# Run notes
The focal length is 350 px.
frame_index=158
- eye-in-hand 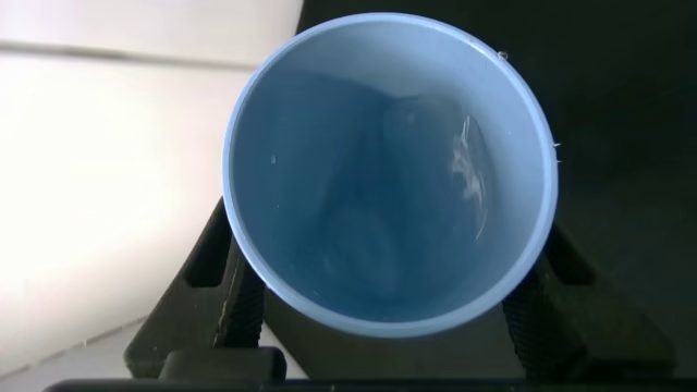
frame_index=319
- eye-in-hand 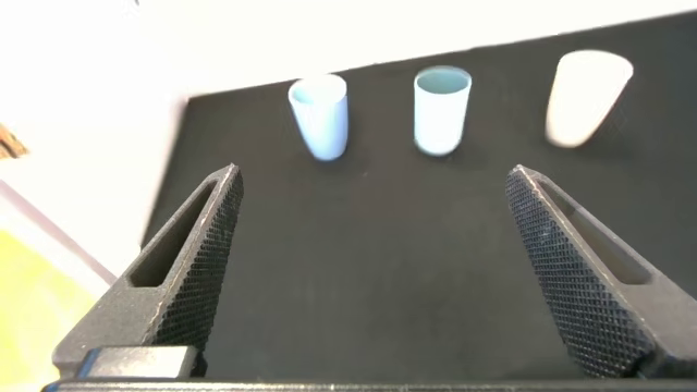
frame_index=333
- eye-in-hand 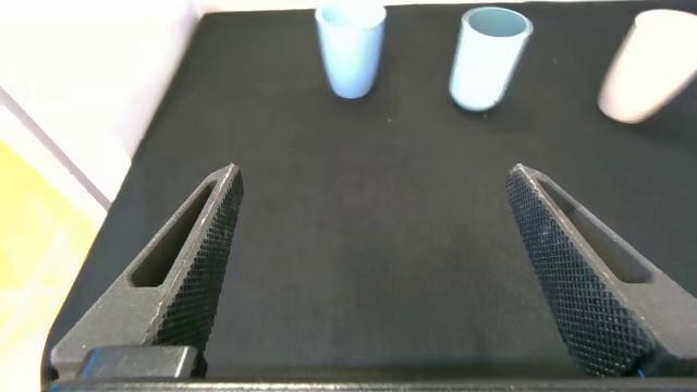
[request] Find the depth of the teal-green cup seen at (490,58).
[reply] approx. 37.6 cm
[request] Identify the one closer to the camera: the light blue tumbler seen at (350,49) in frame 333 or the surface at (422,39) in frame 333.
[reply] the light blue tumbler seen at (350,49) in frame 333
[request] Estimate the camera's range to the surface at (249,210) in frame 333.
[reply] approx. 35.9 cm
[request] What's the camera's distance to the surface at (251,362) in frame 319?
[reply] approx. 33.6 cm
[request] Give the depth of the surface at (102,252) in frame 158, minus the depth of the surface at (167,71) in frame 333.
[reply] -9.4 cm
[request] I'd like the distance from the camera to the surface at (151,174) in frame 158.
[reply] approx. 40.6 cm
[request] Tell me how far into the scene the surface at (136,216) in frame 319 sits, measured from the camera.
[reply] approx. 48.5 cm
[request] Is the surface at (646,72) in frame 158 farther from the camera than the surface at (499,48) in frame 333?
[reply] nope
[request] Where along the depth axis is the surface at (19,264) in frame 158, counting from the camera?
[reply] approx. 37.4 cm
